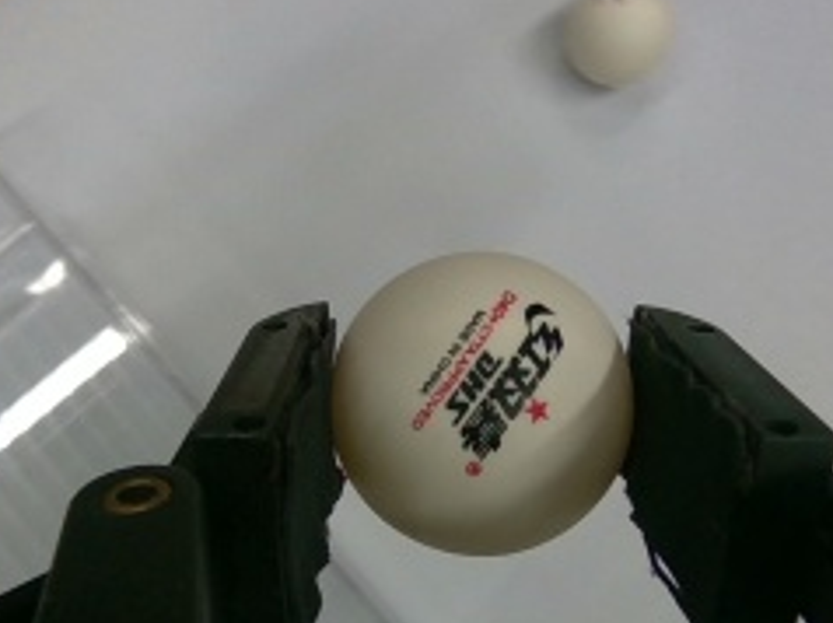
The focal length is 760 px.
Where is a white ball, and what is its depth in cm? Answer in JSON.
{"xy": [617, 22], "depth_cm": 27.6}
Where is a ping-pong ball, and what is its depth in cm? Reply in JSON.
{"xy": [516, 421], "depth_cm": 7.6}
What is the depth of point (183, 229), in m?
0.29
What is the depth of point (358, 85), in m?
0.30
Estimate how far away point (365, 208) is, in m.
0.30
